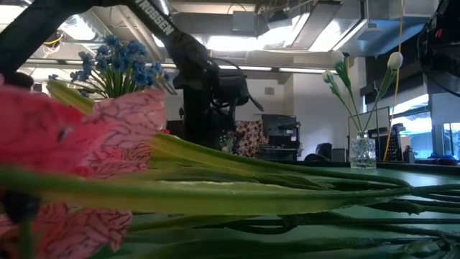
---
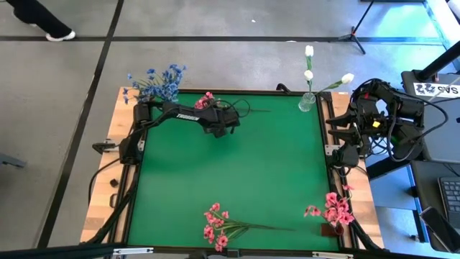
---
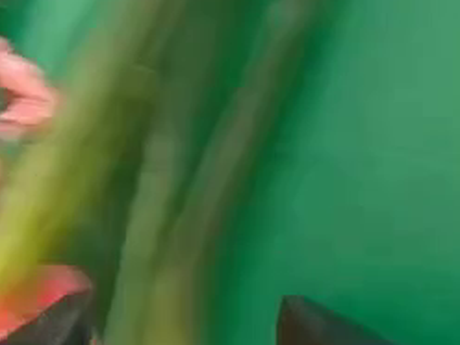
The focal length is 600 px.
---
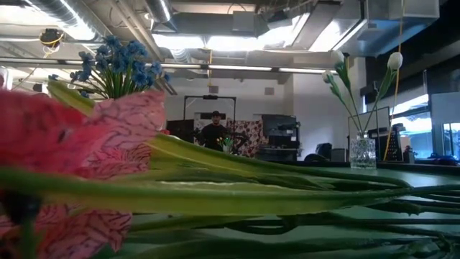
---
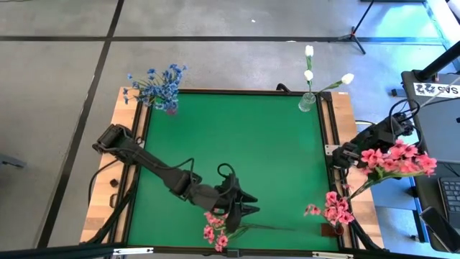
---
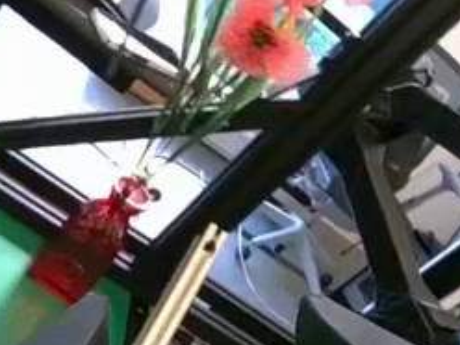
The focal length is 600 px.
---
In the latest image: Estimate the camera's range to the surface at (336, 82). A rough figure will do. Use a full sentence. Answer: The estimated depth of the surface at (336, 82) from the camera is 47 cm.
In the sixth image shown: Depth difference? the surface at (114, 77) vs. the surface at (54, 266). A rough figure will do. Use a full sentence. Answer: The extra depth of the surface at (114, 77) over the surface at (54, 266) is 33 cm.
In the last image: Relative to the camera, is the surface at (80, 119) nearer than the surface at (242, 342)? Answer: Yes.
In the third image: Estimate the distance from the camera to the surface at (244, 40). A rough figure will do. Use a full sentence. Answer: The scene depth at the surface at (244, 40) is 12 cm.
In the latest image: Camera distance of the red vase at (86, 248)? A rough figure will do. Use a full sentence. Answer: By my estimate, the red vase at (86, 248) is 49 cm from the camera.
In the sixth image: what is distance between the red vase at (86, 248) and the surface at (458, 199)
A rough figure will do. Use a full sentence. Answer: In the real scene, the red vase at (86, 248) and the surface at (458, 199) are separated by 288 cm, point to point.
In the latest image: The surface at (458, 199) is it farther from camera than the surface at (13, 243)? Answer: Yes.
